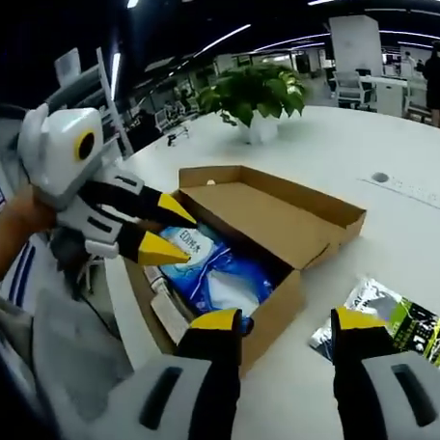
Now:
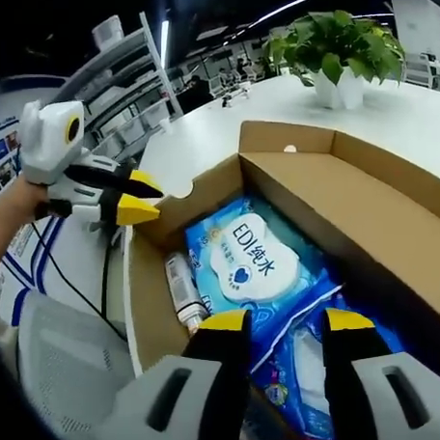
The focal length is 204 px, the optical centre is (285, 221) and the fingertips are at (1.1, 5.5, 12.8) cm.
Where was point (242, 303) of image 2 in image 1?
[186, 270]
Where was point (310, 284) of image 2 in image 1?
[215, 250]
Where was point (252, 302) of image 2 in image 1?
[191, 268]
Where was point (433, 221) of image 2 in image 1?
[299, 213]
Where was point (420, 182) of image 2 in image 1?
[294, 192]
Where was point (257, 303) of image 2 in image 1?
[193, 268]
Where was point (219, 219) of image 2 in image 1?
[171, 230]
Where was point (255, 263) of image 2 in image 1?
[191, 248]
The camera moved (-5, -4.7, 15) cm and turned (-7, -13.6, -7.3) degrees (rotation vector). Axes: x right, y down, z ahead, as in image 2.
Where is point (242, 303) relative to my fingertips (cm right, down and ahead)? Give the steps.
In image 1: (186, 270)
Lens distortion: noticeable, but triangulation still works here
Corrected for the turn = (186, 270) rotated by (7, 13.6, 7.3) degrees = (238, 233)
Disparity in y = 233 - 303 = -70 px
Pixels from centre = 233 - 221 = 12 px
Depth = (focal length * move down - pixels from centre * move ahead) / disparity = (204 * (-4.7) - 12 * 15) / (-70) = (-958.8 - 180) / (-70) = -1138.8 / (-70) = 16.3 cm
Right of the camera ~ -3.7 cm
Down from the camera ~ 7.1 cm
From the fingertips = (right, down, depth) - fingertips = (-3.7, 7.1, 16.3) - (1.1, 5.5, 12.8) = (-4.8, 1.6, 3.5) cm
Would closing now pinch that exact spot? no
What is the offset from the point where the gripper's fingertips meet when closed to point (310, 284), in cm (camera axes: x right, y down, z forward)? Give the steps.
In image 1: (215, 250)
Lens distortion: small
Corrected for the turn = (215, 250) rotated by (7, 13.6, 7.3) degrees = (265, 218)
Disparity in y = 218 - 284 = -66 px
Pixels from centre = 218 - 221 = -3 px
Depth = (focal length * move down - pixels from centre * move ahead) / disparity = (204 * (-4.7) - (-3) * 15) / (-66) = (-958.8 - (-45)) / (-66) = -913.8 / (-66) = 13.8 cm
Right of the camera ~ 1.8 cm
Down from the camera ~ 4.5 cm
From the fingertips = (right, down, depth) - fingertips = (1.8, 4.5, 13.8) - (1.1, 5.5, 12.8) = (0.7, -1.0, 1.0) cm
Would closing now pinch that exact spot? maybe
